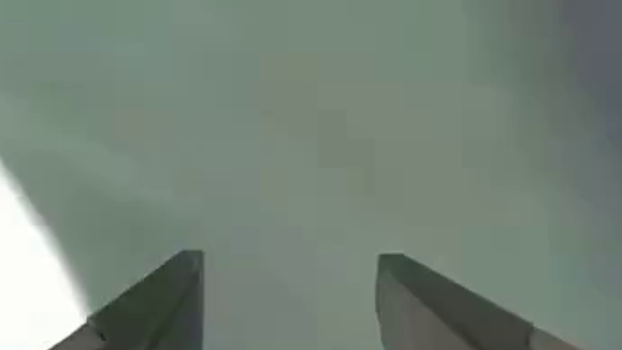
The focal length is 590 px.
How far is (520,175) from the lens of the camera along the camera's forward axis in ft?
0.80

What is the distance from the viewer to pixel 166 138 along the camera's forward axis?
222 mm

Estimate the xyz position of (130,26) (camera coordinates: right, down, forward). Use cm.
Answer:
(-6.9, -5.7, 21.5)

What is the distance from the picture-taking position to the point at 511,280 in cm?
24.7

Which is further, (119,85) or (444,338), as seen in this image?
(119,85)

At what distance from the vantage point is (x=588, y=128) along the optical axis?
24.4cm

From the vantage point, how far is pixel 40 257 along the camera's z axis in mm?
220

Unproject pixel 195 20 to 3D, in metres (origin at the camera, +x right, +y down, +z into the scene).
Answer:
(-0.044, -0.059, 0.219)

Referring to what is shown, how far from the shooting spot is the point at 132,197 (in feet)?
0.73

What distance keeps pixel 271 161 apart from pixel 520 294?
0.12 metres

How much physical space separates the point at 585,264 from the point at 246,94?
6.00 inches

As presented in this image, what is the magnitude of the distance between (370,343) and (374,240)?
43 mm

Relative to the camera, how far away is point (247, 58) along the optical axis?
22.3cm

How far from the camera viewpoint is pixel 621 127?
246mm

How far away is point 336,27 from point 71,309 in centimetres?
15.2

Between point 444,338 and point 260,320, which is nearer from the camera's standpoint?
point 444,338

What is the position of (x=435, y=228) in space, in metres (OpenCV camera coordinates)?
(0.048, 0.021, 0.241)

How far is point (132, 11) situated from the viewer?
0.21 meters

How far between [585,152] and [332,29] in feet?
0.36

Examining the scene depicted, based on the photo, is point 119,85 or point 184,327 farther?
point 119,85

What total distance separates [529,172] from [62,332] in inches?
7.76
